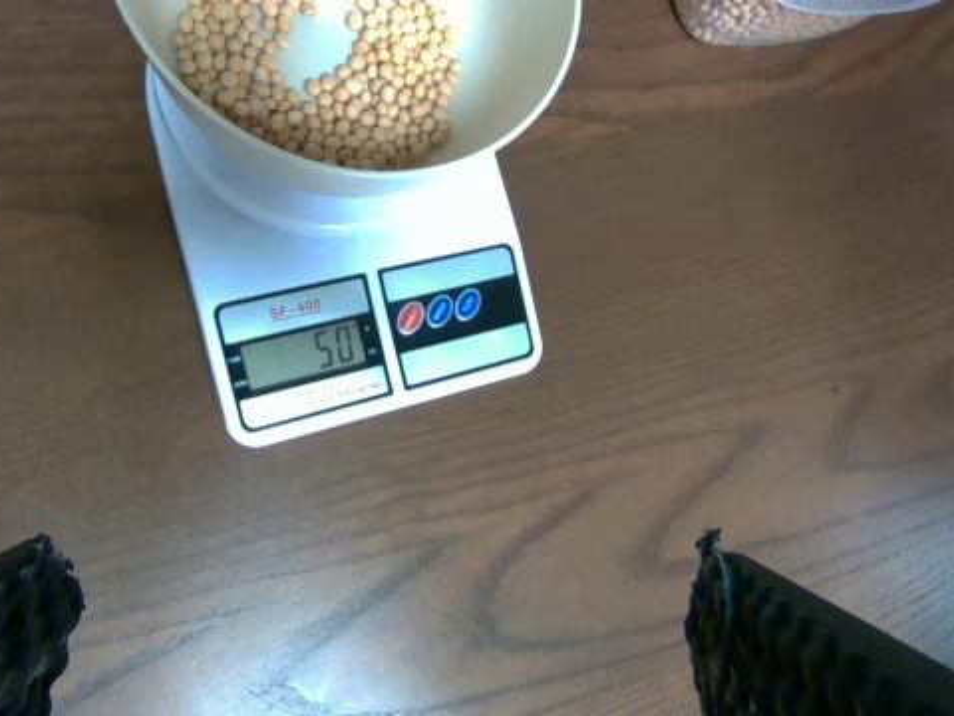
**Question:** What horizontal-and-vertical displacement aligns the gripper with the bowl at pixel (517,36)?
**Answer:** Right 51 millimeters; up 75 millimeters

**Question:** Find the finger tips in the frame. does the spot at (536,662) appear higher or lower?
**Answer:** Lower

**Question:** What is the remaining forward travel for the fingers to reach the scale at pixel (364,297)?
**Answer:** Roughly 198 millimeters

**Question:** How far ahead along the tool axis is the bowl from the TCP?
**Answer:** Roughly 214 millimeters

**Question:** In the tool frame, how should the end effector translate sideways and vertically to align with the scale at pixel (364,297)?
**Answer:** Left 10 millimeters; down 29 millimeters

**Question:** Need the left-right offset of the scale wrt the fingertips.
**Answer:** Left 10 millimeters

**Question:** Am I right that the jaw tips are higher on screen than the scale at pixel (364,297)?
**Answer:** No

